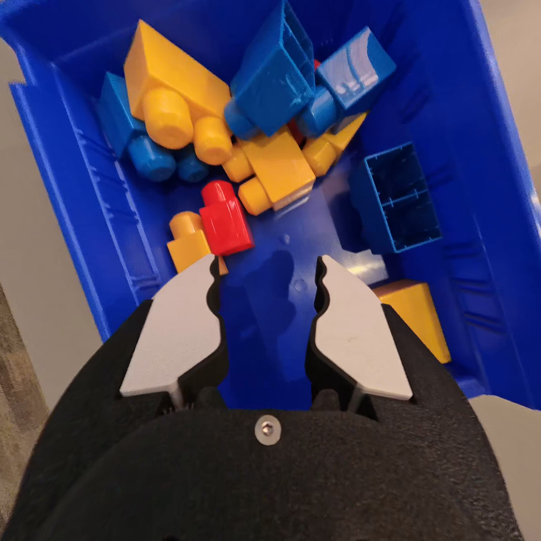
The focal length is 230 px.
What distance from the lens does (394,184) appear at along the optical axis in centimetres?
16.6

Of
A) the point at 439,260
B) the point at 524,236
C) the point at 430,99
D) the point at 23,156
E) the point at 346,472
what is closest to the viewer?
the point at 346,472

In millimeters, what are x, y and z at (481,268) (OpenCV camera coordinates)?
(122, -1, 131)

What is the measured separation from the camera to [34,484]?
0.044m

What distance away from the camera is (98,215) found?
0.440ft

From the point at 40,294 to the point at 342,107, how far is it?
1.023ft

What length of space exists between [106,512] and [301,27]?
0.766 ft

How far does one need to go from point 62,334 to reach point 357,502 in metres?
0.292

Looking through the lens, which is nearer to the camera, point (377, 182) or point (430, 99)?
point (430, 99)

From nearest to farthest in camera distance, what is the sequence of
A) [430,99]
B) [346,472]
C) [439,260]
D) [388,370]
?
[346,472] < [388,370] < [430,99] < [439,260]

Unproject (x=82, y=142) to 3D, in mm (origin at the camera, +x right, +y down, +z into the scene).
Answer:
(-114, -77, 138)

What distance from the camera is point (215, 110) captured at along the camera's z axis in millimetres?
154

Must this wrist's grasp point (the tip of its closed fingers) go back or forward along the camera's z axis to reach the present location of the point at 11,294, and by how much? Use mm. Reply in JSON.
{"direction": "forward", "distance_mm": 82}

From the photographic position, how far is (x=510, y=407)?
0.671 feet

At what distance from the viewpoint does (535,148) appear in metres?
0.192

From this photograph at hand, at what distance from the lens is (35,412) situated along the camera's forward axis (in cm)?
107.4

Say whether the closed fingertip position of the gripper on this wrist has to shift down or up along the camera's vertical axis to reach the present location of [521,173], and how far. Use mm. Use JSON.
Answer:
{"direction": "up", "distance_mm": 35}

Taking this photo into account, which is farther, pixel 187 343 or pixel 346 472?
pixel 187 343

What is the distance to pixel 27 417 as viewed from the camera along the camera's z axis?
1.077 metres

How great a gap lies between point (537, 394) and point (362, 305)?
126 millimetres

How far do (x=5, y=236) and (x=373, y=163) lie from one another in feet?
1.121

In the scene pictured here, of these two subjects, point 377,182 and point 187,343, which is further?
point 377,182

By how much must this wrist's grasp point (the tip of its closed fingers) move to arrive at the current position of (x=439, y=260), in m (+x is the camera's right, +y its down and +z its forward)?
(0.118, 0.001, 0.014)

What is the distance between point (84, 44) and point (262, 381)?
26.9 cm

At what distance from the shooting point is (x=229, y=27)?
0.484 feet

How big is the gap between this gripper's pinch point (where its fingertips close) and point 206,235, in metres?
0.064

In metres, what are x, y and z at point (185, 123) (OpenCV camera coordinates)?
(-0.051, -0.089, 0.137)
